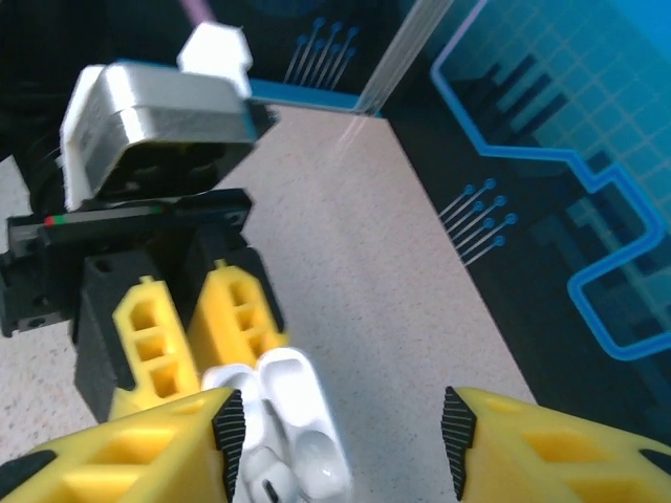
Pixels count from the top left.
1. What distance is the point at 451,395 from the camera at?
Its depth is about 8.7 centimeters.
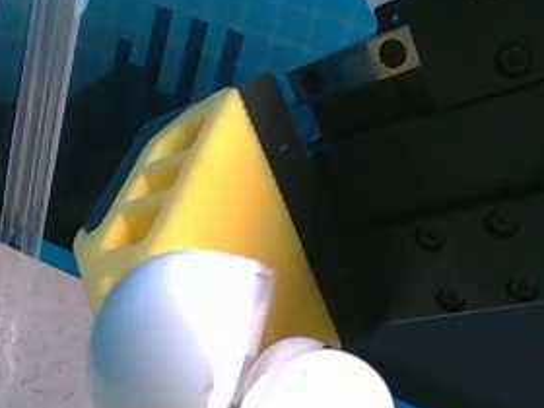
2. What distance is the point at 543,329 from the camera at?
Its depth is about 72.0 centimeters.
